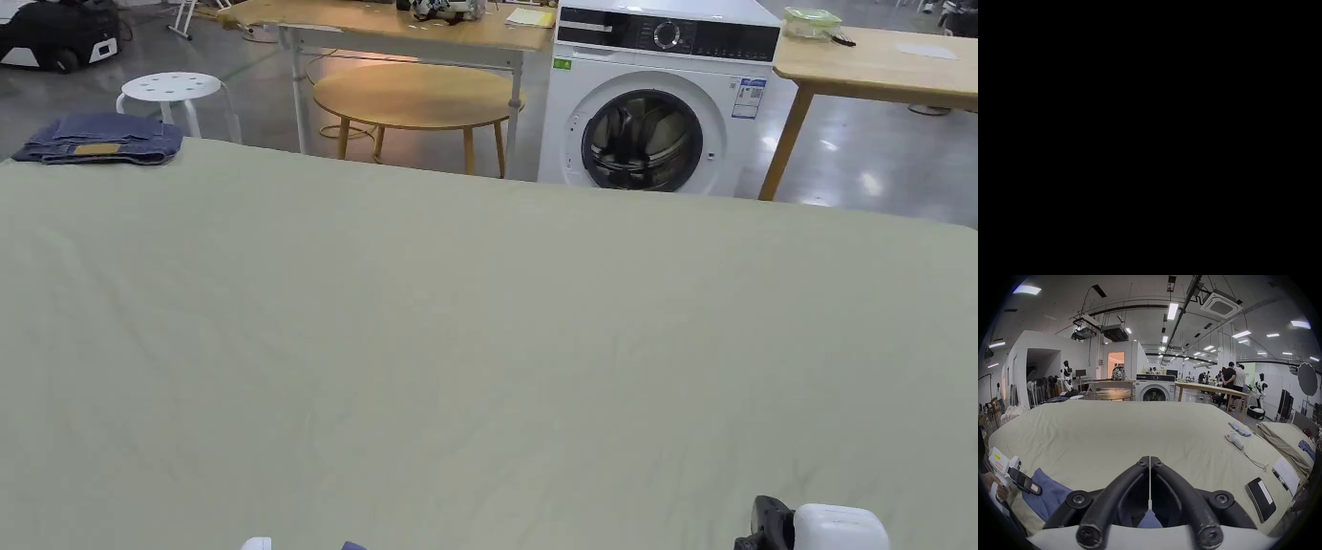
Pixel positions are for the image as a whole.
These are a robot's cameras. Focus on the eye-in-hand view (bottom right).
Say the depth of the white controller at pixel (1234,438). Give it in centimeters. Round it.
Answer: 37 cm.
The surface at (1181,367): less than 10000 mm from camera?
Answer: Yes.
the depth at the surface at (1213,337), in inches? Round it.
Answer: 205 in.
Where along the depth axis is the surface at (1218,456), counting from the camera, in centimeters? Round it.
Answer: 31 cm.
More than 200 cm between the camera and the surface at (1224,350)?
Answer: Yes.
